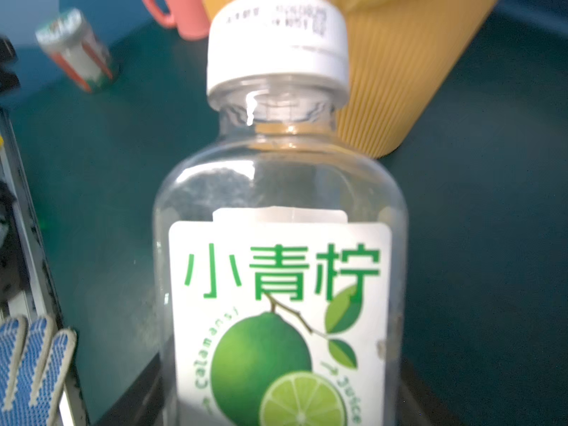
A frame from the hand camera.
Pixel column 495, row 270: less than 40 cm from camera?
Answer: Yes.
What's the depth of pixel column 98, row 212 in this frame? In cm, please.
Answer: 31.8 cm.
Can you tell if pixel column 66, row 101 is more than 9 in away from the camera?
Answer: Yes.
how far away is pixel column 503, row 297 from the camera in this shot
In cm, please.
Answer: 24.0 cm.
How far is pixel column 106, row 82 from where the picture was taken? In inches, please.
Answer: 16.1 in.
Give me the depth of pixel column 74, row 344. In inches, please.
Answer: 10.1 in.
